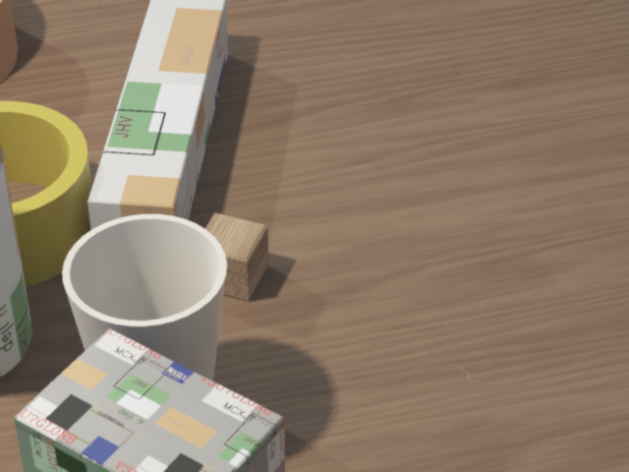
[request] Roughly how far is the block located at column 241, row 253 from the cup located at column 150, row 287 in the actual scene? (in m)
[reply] Roughly 0.063 metres in a straight line.
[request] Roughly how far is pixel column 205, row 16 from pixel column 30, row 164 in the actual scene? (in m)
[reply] Roughly 0.138 metres in a straight line.
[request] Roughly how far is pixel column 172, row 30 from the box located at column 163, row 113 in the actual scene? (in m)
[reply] Roughly 0.076 metres in a straight line.
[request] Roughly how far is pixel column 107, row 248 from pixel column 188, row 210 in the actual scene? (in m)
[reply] Roughly 0.130 metres in a straight line.
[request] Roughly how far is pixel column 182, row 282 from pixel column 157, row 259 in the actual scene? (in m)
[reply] Roughly 0.016 metres in a straight line.
